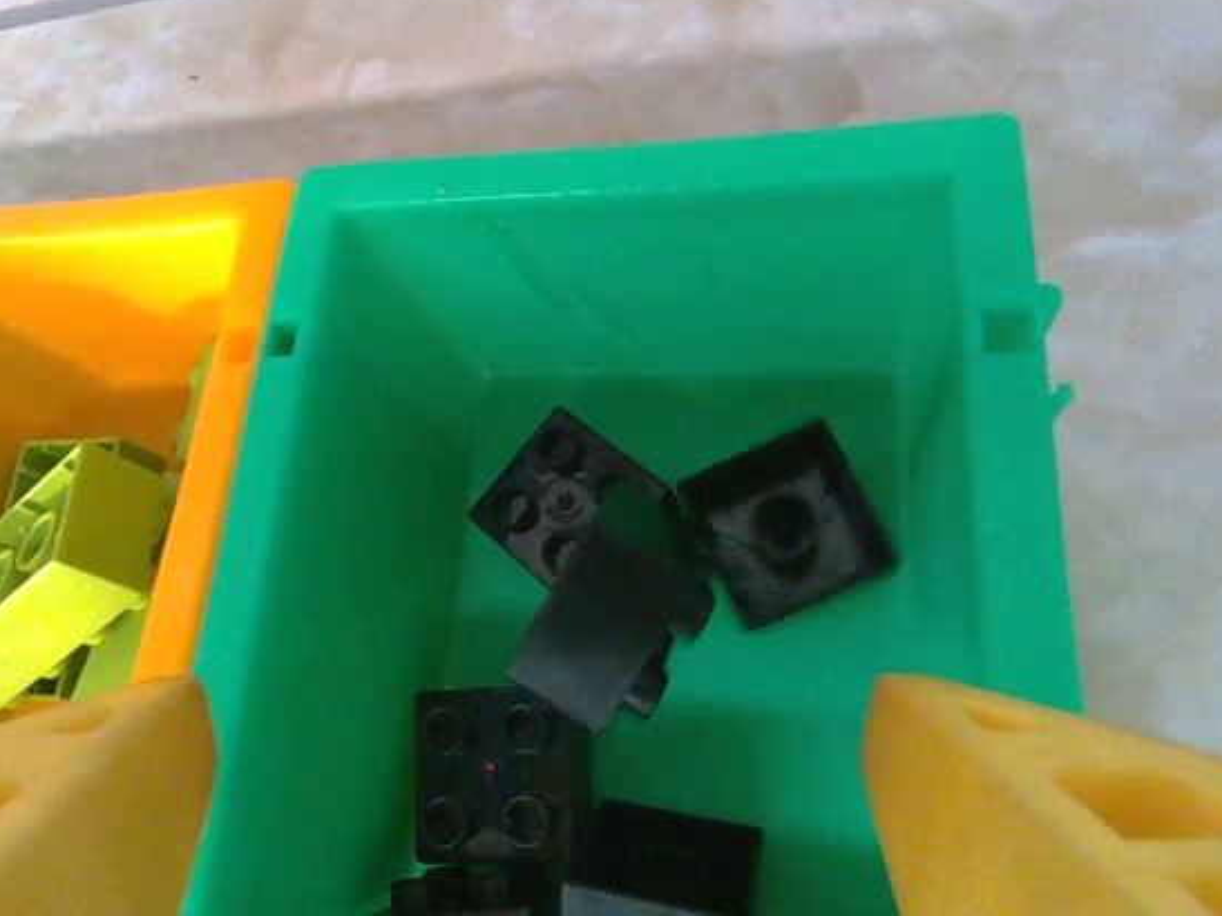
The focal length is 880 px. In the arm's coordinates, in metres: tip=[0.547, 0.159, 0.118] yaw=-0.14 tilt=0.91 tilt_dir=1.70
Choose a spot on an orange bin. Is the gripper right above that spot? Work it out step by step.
Orange bin: pixel (21, 336)
Where the gripper would land: (690, 747)
Gap right in the image ≈ -0.157 m
Gap up in the image ≈ 0.098 m
Image right, in the arm's axes = (cos(yaw), sin(yaw)) = (cos(-0.14), sin(-0.14)) = (0.990, -0.140)
Image up, in the arm's axes = (-sin(yaw), cos(yaw)) = (0.140, 0.990)
Move = gap right × image right + gap up × image up = -0.157 × (0.990, -0.140) + 0.098 × (0.140, 0.990) = (-0.142, 0.119) m
Goal = tip + move = (0.547, 0.159) + (-0.142, 0.119) = (0.405, 0.278) m
Distance to move = √((-0.142)² + 0.119²) = 0.185 m
Lined up (within 0.02 m)? 0.185 ≥ 0.02, so no
